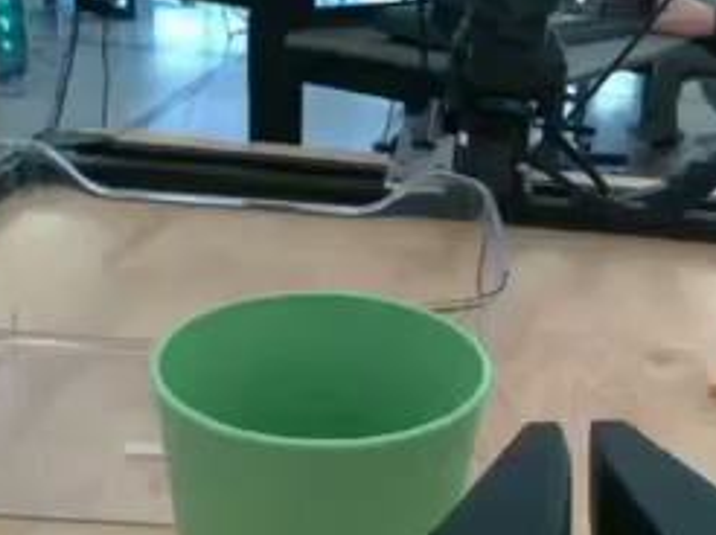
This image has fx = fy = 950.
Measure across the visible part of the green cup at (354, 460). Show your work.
Actual size ≈ 7.1 cm
Opposite edges: (173, 490), (472, 441)
Size in the image = √((472 − 173)² + (490 − 441)²) = 303 px
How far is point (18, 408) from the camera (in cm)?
33.6
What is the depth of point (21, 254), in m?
0.61
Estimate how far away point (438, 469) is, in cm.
22.0
